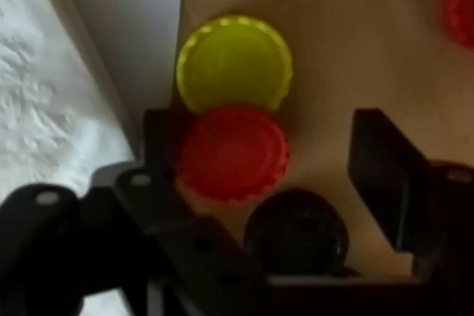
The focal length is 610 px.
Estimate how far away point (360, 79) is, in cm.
17.1
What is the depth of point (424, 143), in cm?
17.8
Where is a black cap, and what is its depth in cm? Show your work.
Position in the image: (296, 233)
Endpoints: (244, 231), (347, 231)
Span in the image = 347 - 244 = 103 px
Actual span ≈ 3.0 cm
Depth = focal length * actual span / span in the image = 610 * 3.0 / 103 = 17.8 cm
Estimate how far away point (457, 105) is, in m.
0.175
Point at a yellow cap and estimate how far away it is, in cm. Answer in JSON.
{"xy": [234, 61], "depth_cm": 16.2}
